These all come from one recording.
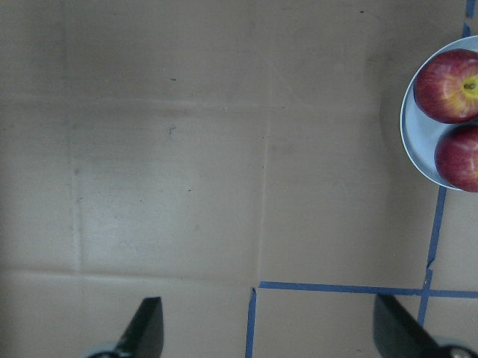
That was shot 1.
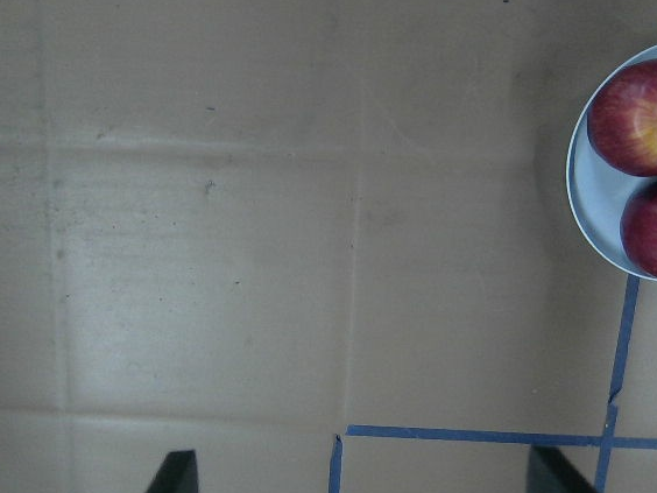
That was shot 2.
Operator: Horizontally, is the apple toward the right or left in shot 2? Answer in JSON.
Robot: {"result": "right"}
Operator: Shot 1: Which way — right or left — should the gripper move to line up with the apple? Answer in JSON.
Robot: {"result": "right"}
